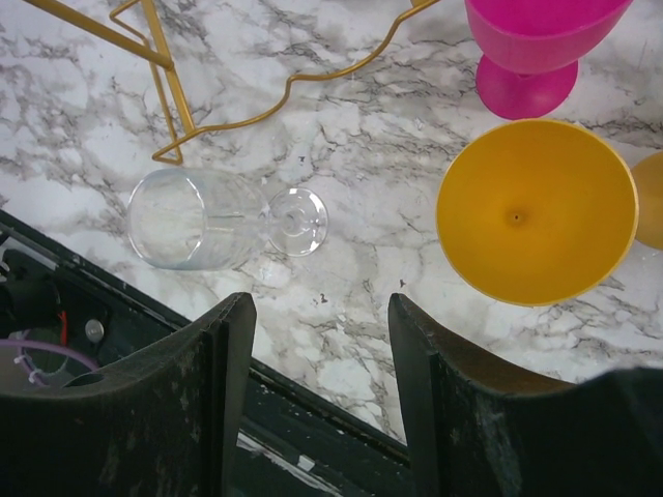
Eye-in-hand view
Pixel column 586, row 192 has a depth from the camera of 198 mm.
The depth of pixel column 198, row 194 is 228 mm.
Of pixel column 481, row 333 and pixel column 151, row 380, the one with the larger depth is pixel column 481, row 333.
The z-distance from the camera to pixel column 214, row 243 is 238 mm.
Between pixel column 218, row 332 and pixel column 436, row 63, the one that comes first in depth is pixel column 218, row 332.
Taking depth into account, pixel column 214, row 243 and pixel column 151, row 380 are 173 mm apart.
